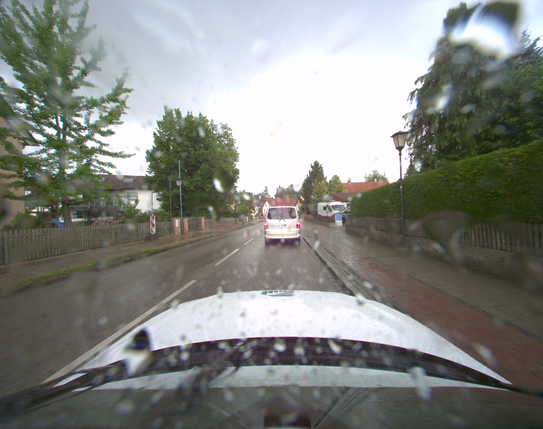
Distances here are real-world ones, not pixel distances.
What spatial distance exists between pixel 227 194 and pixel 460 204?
80.7ft

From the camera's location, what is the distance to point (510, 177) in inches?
152

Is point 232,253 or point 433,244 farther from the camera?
point 232,253

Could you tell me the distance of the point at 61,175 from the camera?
8466 mm

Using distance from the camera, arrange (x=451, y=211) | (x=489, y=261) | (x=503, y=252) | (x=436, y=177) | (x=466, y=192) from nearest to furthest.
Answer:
(x=503, y=252), (x=489, y=261), (x=466, y=192), (x=451, y=211), (x=436, y=177)

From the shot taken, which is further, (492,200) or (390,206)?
(390,206)

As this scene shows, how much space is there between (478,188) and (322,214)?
2353 centimetres

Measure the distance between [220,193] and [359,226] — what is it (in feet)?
53.9

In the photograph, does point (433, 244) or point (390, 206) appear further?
point (390, 206)

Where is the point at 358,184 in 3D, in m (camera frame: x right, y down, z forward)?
(17.59, -6.09, 43.20)

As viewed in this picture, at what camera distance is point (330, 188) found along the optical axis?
3535 cm

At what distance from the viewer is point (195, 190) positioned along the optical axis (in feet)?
66.5

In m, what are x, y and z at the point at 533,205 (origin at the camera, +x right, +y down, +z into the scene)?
(4.52, -0.14, 3.56)

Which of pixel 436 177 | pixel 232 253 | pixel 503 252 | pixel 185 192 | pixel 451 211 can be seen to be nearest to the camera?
pixel 503 252

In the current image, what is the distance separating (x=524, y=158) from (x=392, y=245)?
4.94 metres

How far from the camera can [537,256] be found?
3.55 metres

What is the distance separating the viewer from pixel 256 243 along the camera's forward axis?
385 inches

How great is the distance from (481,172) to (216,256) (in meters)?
7.81

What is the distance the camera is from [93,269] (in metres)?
5.71

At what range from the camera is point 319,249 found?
8.12 m

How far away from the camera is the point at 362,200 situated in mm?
11362

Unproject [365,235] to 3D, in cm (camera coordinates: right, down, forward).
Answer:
(488, 117, 1099)

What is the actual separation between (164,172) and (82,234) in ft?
39.9
